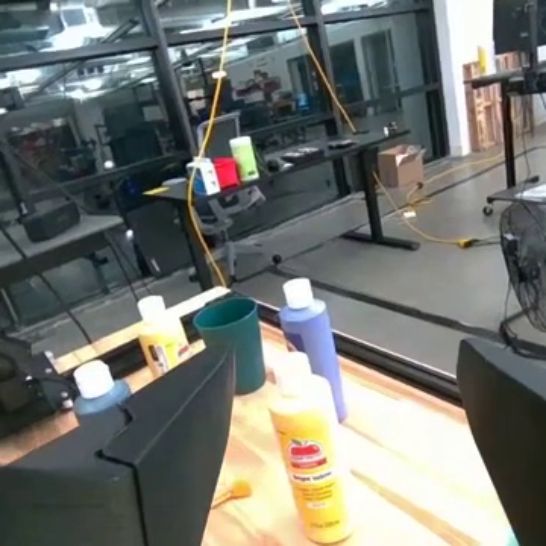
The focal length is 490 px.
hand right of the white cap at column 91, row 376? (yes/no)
Yes.
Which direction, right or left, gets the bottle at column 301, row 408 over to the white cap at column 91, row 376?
left
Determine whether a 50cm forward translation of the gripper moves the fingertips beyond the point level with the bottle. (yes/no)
Yes.
